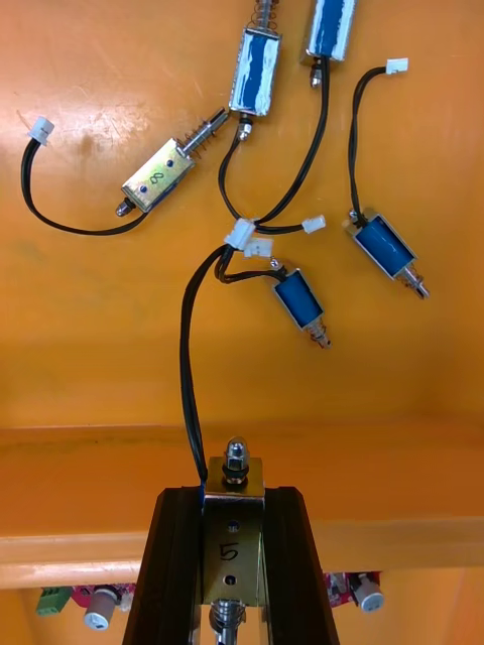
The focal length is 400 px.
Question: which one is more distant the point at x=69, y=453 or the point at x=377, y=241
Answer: It would be the point at x=69, y=453.

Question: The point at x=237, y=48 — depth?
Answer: I'd say 160mm.

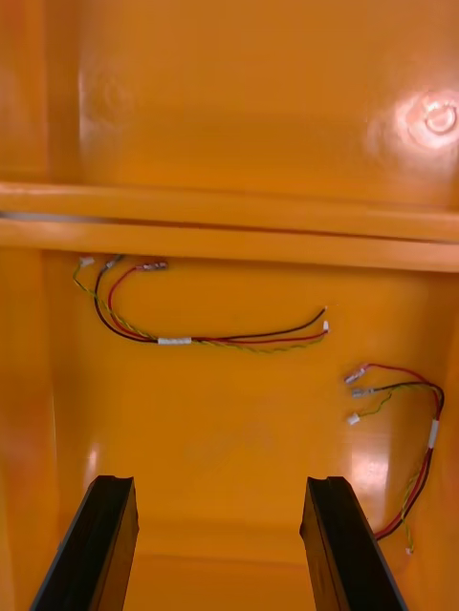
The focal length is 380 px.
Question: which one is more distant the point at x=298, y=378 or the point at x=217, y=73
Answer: It would be the point at x=298, y=378.

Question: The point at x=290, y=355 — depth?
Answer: I'd say 280mm.

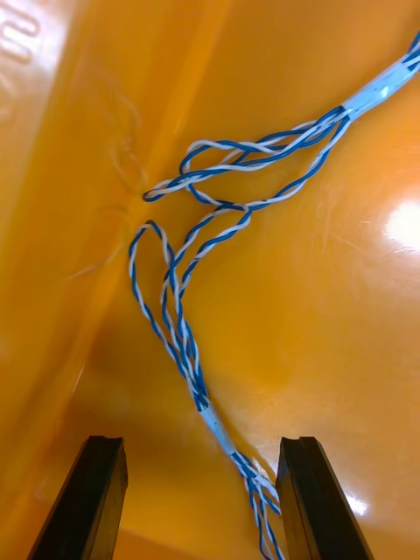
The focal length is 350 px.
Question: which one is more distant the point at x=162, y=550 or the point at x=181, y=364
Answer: It would be the point at x=162, y=550.

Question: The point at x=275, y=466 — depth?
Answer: I'd say 127mm.

